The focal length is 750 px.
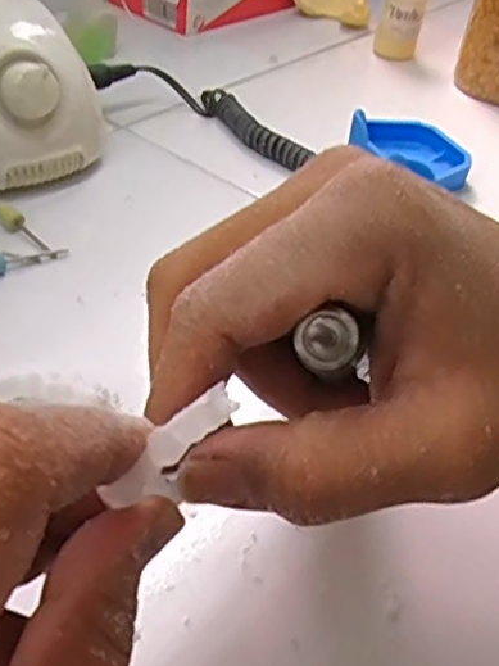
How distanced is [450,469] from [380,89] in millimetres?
523

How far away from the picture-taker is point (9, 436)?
11.5cm

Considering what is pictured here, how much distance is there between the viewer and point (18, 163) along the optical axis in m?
0.401

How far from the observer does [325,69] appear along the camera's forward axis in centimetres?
67.1

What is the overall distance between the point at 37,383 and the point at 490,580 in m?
0.186

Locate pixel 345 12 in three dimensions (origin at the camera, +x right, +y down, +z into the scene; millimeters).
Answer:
(87, -289, 668)

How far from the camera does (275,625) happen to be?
0.797ft

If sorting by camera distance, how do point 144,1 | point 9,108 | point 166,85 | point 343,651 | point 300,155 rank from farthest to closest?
1. point 144,1
2. point 166,85
3. point 300,155
4. point 9,108
5. point 343,651

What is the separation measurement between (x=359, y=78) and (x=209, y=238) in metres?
0.502

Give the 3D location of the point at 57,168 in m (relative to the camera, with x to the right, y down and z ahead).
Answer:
(-0.107, -0.092, 0.415)

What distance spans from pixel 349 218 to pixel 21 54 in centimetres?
28.9

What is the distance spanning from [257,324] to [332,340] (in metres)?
0.018

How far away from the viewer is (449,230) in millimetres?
173

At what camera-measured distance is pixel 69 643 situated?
143mm

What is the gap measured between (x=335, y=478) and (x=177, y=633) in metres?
0.103

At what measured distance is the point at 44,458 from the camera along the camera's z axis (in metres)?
0.118

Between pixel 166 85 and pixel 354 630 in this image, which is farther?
pixel 166 85

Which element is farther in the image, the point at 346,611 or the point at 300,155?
the point at 300,155

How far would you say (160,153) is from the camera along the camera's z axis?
1.538 feet

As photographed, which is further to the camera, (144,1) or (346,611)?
(144,1)

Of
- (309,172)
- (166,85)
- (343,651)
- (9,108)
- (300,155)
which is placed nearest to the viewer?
(309,172)

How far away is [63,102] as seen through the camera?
40.5cm

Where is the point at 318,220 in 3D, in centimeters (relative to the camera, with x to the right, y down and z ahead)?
(1.6, -2.6, 17.0)
